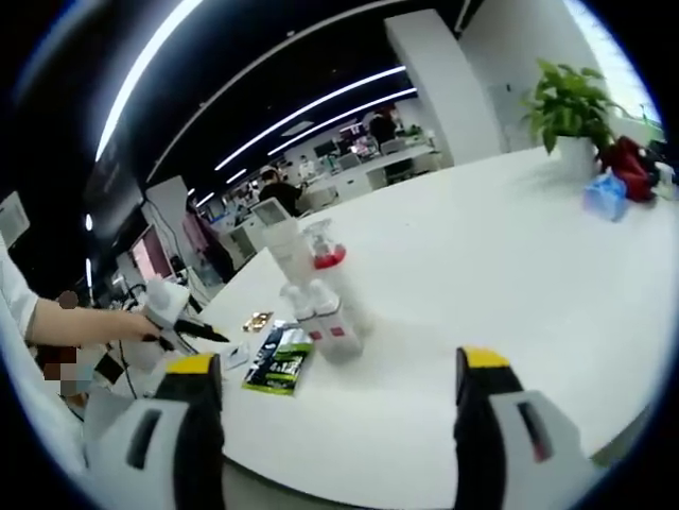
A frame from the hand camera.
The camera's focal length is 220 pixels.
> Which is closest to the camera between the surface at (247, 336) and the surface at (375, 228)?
surface at (247, 336)
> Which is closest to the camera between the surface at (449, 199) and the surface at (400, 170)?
surface at (449, 199)
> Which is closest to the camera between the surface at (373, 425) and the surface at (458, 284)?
surface at (373, 425)
